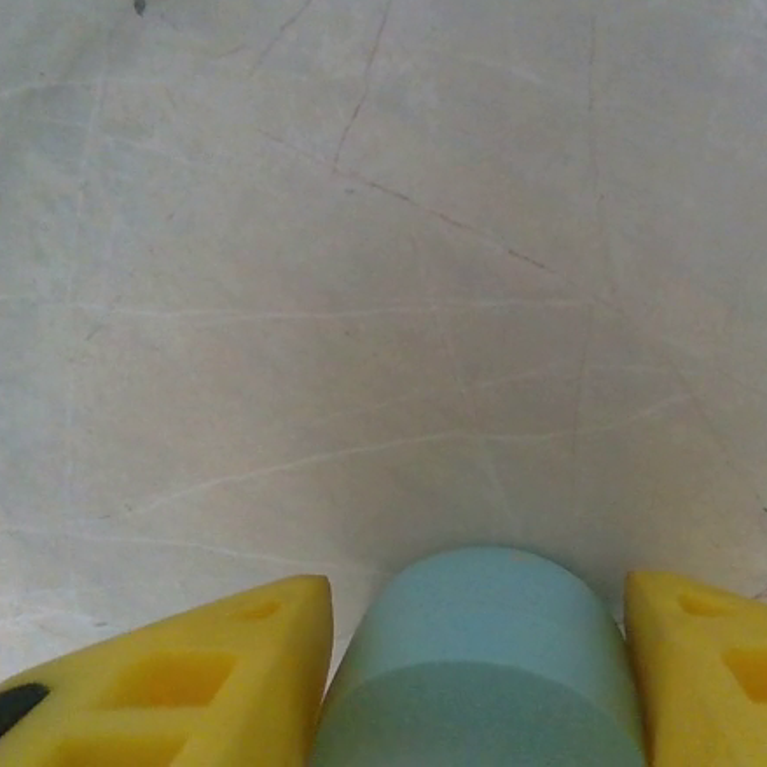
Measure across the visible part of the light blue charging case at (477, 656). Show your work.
True size ≈ 3.3 cm
Endpoints: (345, 656), (626, 656)
Size in pixels = 626 − 345 = 281 px
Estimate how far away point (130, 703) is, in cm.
6.3
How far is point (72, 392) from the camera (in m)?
0.10
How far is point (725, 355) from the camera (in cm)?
8.1
